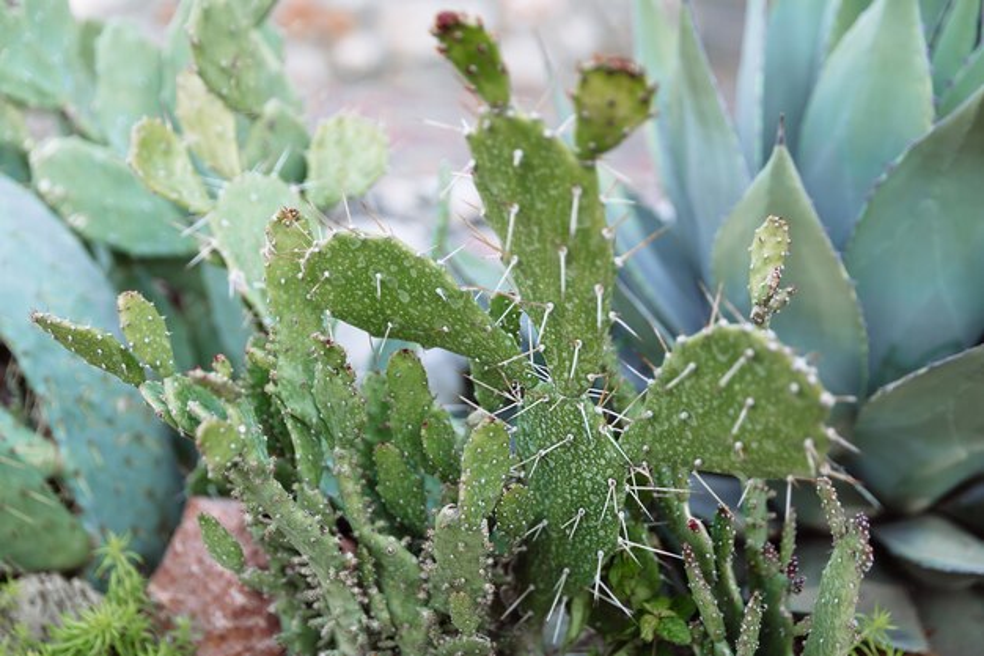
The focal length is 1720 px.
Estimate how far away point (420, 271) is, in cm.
86.8
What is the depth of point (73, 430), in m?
1.186
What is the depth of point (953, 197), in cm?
108.5
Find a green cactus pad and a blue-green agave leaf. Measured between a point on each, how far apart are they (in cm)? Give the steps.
Green cactus pad: at (550, 238), depth ≈ 82.0 cm
Blue-green agave leaf: at (805, 269), depth ≈ 107.4 cm
Gap in the image plane ≈ 16.8 cm
Depth gap = 107.4 - 82.0 = 25.4 cm
Distance = √(gap in the image plane² + depth gap²) = √(16.8² + 25.4²) = 30.5 cm
